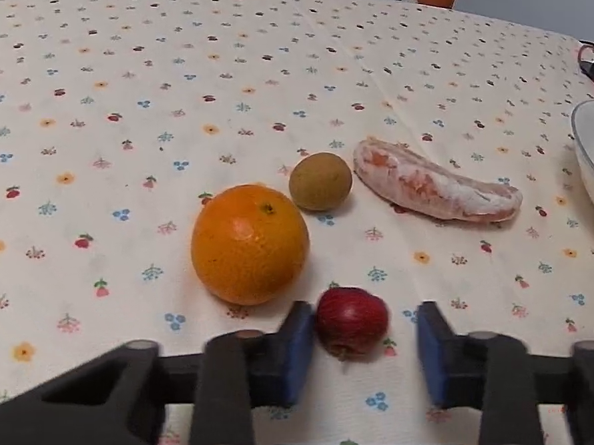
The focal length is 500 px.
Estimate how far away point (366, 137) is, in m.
0.280
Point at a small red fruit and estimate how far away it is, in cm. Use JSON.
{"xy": [353, 317], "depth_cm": 15.5}
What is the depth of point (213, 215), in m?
0.160
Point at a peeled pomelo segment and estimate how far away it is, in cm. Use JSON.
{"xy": [436, 191], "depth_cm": 22.7}
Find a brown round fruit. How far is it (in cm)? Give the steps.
Position in the image: (321, 181)
Edge pixels: (288, 182), (352, 182)
Apparent span = 352 - 288 = 64 px
Actual span ≈ 2.8 cm
Distance = focal length × actual span / apparent span = 500 × 2.8 / 64 = 21.9 cm
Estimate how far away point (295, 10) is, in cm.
42.0
